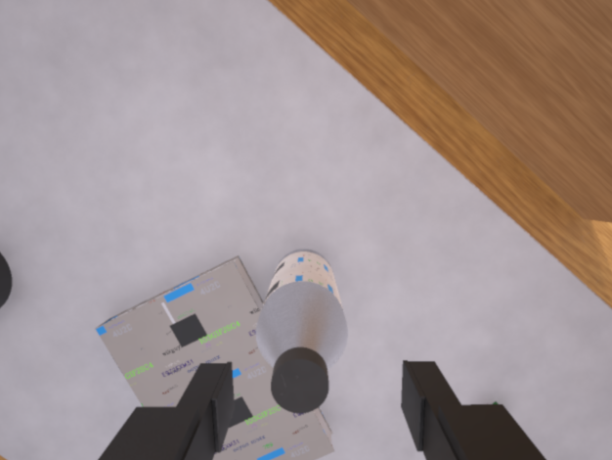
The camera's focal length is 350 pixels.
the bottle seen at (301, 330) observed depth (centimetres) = 20.5
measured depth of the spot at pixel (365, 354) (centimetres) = 39.0
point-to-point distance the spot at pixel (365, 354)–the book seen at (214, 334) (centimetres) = 16.6
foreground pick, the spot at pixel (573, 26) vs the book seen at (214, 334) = book seen at (214, 334)
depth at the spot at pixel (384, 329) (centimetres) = 38.6
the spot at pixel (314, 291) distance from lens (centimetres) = 23.5
